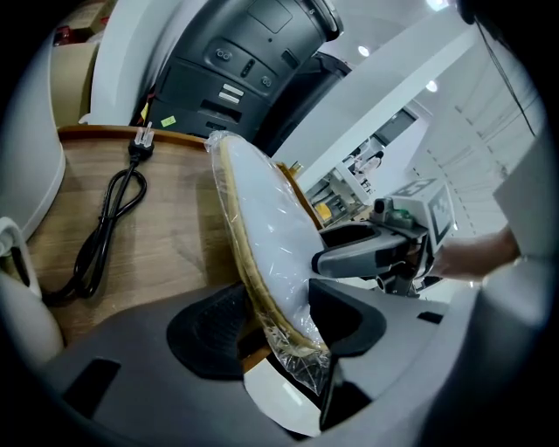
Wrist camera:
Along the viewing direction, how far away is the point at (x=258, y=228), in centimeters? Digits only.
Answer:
10.9
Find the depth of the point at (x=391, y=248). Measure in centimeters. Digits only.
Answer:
9.7
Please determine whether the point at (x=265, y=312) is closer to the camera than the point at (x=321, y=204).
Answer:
yes
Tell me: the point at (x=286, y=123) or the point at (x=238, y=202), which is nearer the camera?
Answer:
point at (x=238, y=202)
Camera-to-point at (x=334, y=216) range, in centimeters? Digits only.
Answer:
210.6
